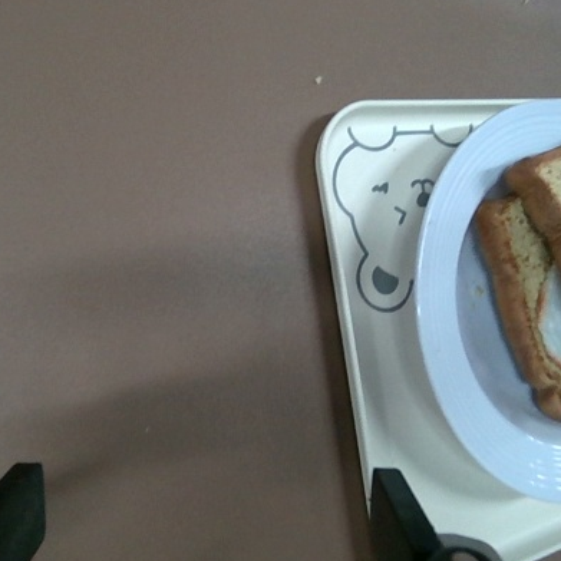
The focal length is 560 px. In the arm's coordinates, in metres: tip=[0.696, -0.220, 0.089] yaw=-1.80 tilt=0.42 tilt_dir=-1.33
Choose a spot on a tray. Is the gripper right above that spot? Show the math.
Tray: at (380, 148)
Spot straight below the gripper: (145, 445)
Offset right in the image: about 0.129 m
Offset up in the image: about 0.150 m
Image right, in the arm's axes = (cos(yaw), sin(yaw)) = (cos(-1.80), sin(-1.80)) = (-0.227, -0.974)
Image up, in the arm's axes = (-sin(yaw), cos(yaw)) = (0.974, -0.227)
Move = offset right * image right + offset up * image up = 0.129 * (-0.227, -0.974) + 0.150 * (0.974, -0.227) = (0.117, -0.160) m
New position = tip + move = (0.696, -0.220) + (0.117, -0.160) = (0.813, -0.380) m
Distance to move = sqrt(0.117^2 + (-0.160)^2) = 0.198 m
Lined up (within 0.02 m)? 0.198 >= 0.02, so no
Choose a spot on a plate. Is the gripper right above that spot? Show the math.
Plate: at (553, 461)
Spot straight below the gripper: (145, 445)
Offset right in the image: about 0.221 m
Offset up in the image: about -0.023 m
Image right, in the arm's axes = (cos(yaw), sin(yaw)) = (cos(-1.80), sin(-1.80)) = (-0.227, -0.974)
Image up, in the arm's axes = (-sin(yaw), cos(yaw)) = (0.974, -0.227)
Move = offset right * image right + offset up * image up = 0.221 * (-0.227, -0.974) + (-0.023) * (0.974, -0.227) = (-0.073, -0.210) m
New position = tip + move = (0.696, -0.220) + (-0.073, -0.210) = (0.623, -0.430) m
Distance to move = sqrt((-0.073)^2 + (-0.210)^2) = 0.222 m
Lined up (within 0.02 m)? 0.222 >= 0.02, so no
